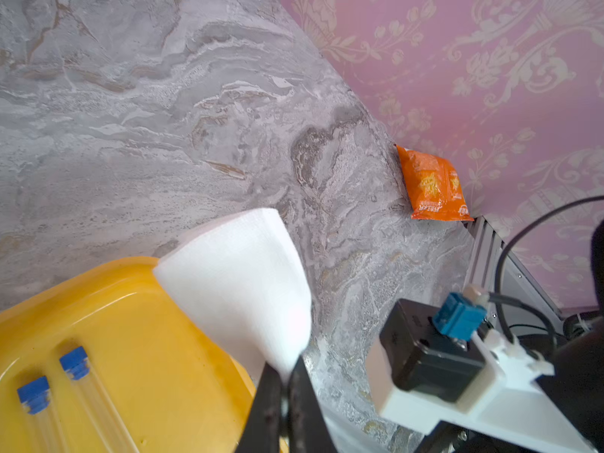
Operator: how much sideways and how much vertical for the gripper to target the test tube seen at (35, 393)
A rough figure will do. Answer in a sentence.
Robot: Aiming the tool tip at the test tube seen at (35, 393) without moving forward requires 0.18 m left and 0.10 m down.
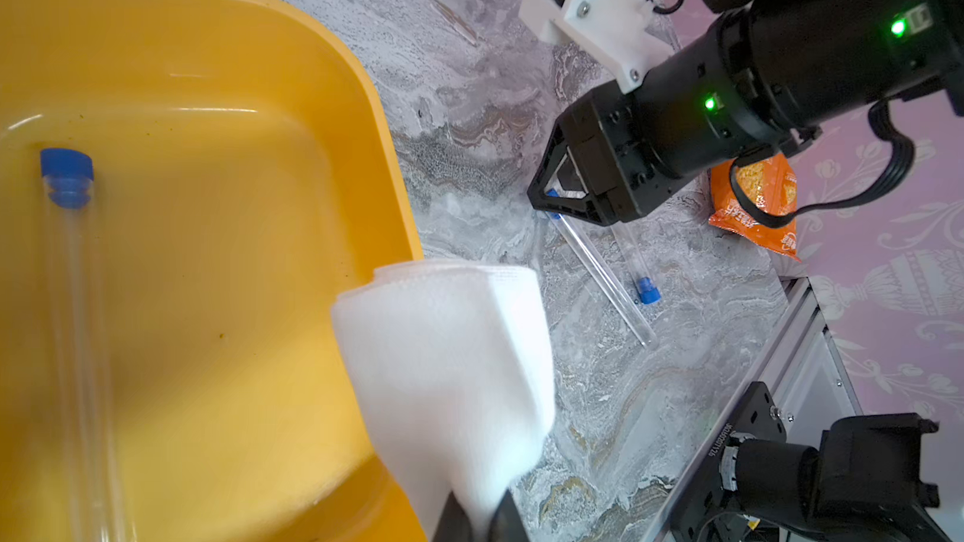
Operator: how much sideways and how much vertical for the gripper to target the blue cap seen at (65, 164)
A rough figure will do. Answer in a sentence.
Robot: Aiming the tool tip at the blue cap seen at (65, 164) without moving forward requires 0.17 m left and 0.05 m up.
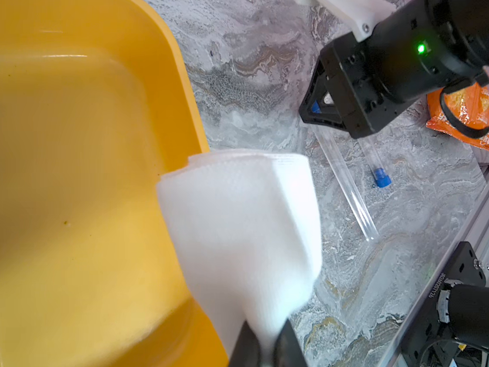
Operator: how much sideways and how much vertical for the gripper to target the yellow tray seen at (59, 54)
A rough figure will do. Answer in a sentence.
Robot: Aiming the tool tip at the yellow tray seen at (59, 54) without moving forward requires 0.14 m left and 0.06 m up.
